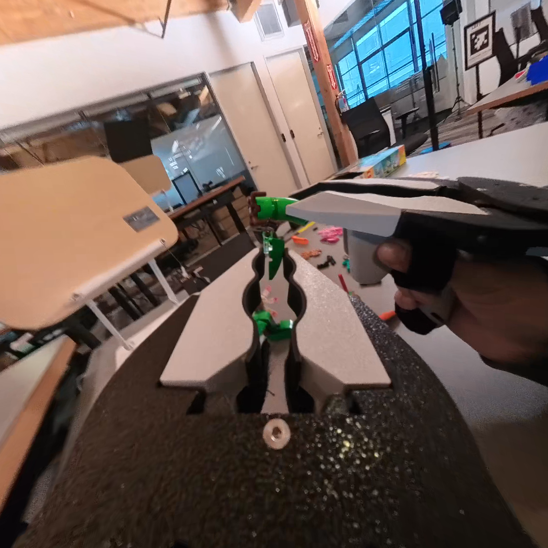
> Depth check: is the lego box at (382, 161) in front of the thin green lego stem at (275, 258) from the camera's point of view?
No
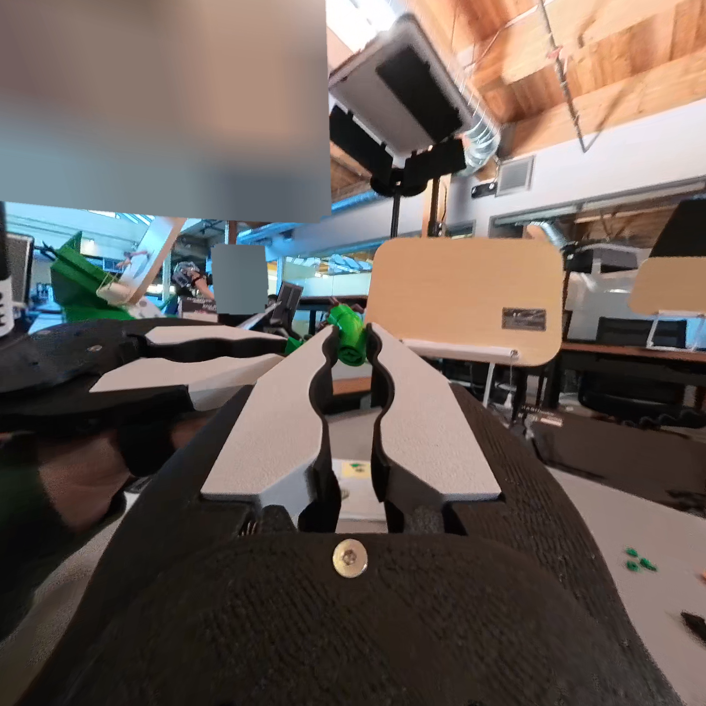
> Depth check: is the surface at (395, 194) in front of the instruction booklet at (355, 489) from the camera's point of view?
No
